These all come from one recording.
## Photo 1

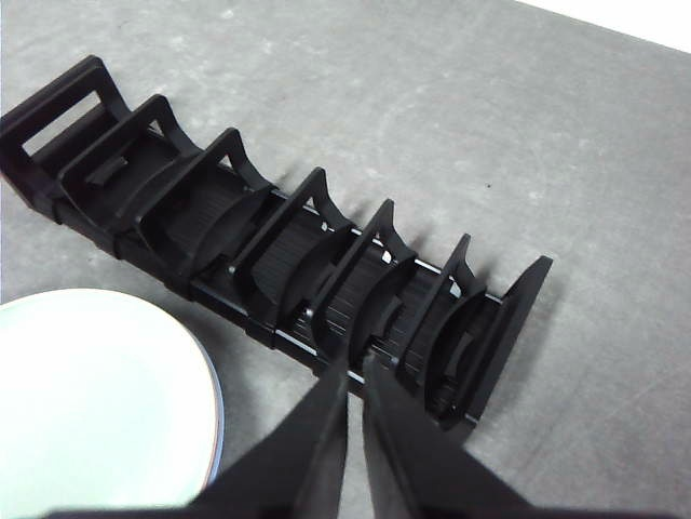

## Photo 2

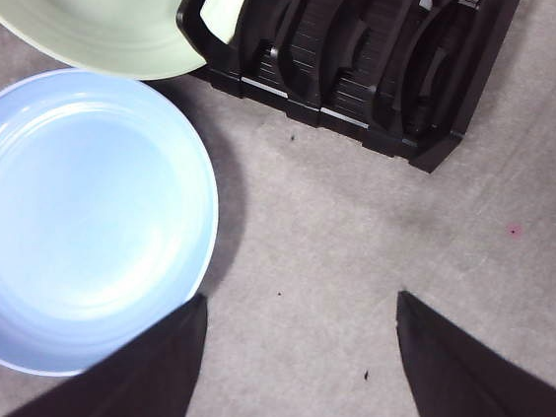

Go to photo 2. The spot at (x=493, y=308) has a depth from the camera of 11 inches.
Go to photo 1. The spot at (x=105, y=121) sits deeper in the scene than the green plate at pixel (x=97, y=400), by 4 inches.
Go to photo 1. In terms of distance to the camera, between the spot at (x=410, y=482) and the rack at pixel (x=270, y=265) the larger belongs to the rack at pixel (x=270, y=265).
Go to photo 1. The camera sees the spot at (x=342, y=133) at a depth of 19 inches.
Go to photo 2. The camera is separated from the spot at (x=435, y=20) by 11 inches.
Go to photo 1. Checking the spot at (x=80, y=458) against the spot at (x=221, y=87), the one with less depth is the spot at (x=80, y=458).
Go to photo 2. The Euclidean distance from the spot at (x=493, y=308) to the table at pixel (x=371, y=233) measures 4 inches.
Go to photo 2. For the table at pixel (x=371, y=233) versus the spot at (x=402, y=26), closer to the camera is the spot at (x=402, y=26).
